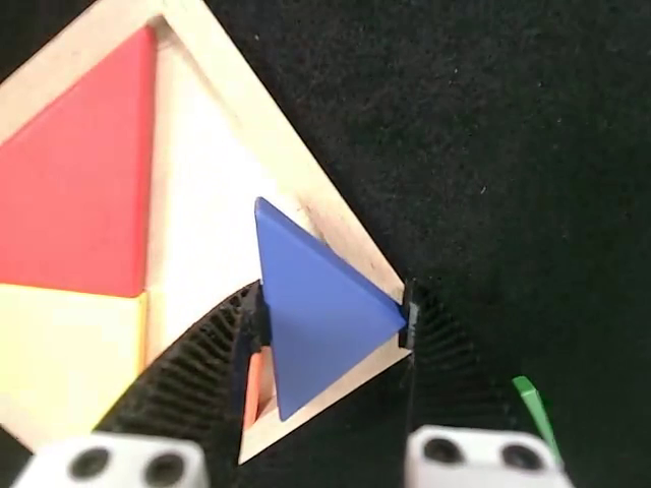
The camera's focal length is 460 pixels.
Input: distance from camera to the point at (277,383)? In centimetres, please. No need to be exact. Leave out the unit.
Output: 13
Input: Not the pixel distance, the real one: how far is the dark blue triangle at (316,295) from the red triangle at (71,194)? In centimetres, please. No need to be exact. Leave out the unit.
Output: 7
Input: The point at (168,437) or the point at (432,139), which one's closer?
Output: point at (168,437)
